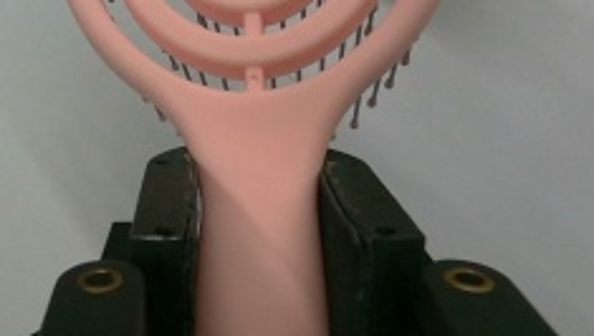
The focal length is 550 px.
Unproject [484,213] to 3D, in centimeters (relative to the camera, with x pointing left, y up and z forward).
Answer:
(-5.9, -1.5, 19.0)

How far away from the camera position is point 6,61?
20.4 cm

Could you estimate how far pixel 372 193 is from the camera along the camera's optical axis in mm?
87

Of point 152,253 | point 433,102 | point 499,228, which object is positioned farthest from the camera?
point 433,102

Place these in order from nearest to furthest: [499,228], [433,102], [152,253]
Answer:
1. [152,253]
2. [499,228]
3. [433,102]

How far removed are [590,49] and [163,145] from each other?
0.167 meters

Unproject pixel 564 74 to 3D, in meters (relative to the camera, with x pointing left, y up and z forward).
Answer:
(-0.098, 0.035, 0.222)

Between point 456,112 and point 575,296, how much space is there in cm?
7.0

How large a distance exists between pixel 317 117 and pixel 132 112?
0.124 meters

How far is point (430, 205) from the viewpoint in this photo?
7.46 inches

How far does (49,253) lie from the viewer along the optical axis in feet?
0.550

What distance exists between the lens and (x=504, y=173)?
19.8cm

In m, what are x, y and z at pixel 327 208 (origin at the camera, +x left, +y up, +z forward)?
(-0.004, -0.006, 0.088)

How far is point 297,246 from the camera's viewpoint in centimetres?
8.7

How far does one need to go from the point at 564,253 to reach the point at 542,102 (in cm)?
5.9

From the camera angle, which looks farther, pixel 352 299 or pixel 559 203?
pixel 559 203

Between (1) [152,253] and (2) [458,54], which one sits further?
(2) [458,54]

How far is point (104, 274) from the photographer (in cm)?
6.8

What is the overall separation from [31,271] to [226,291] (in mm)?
109

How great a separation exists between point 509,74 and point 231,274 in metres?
0.170

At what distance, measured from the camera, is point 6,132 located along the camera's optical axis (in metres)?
0.188

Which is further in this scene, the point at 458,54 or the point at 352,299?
the point at 458,54

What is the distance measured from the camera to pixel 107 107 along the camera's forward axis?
0.197m
